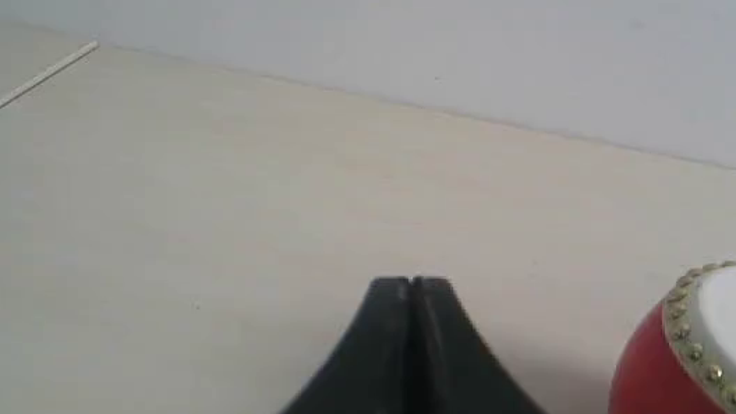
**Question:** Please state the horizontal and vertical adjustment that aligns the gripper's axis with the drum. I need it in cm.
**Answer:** Right: 12.2 centimeters; down: 11.5 centimeters

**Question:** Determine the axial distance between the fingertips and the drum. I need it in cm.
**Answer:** 11.1 centimeters

